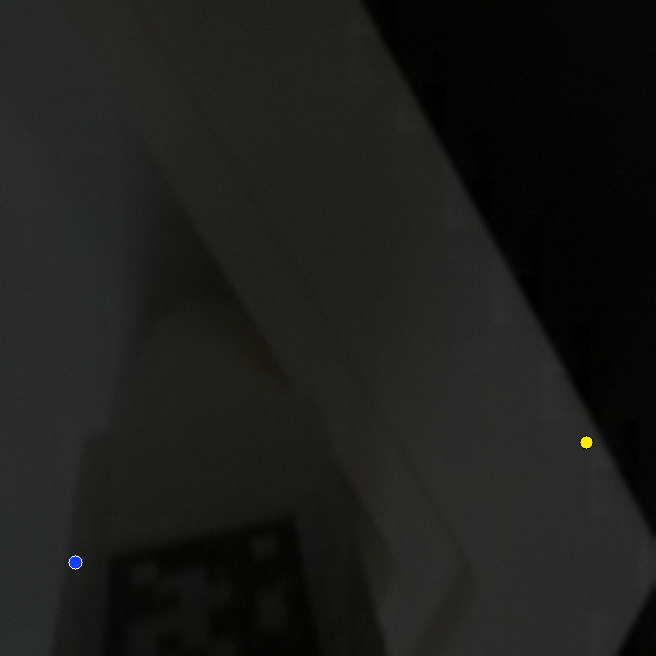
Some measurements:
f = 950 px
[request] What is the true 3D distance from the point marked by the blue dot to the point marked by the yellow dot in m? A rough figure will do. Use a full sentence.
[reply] The distance from the point marked by the blue dot to the point marked by the yellow dot is 0.07 metres.
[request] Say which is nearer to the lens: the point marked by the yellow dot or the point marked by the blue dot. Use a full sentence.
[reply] Looking at the point marked by the yellow dot and the point marked by the blue dot, the camera sits closer to the point marked by the blue dot.
